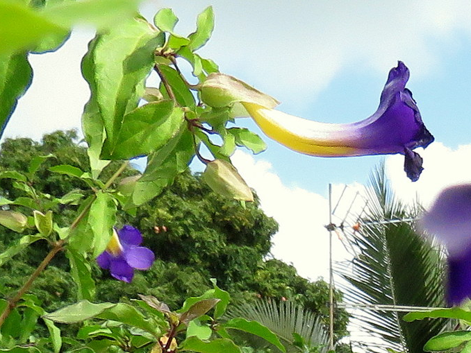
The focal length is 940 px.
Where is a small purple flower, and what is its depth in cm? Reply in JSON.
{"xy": [358, 134], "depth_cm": 30.7}
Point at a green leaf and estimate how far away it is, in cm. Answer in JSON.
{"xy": [93, 114], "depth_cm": 26.6}
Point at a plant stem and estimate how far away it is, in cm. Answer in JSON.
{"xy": [44, 263], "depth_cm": 35.7}
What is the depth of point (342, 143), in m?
0.309
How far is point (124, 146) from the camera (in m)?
0.263
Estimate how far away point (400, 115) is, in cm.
29.4
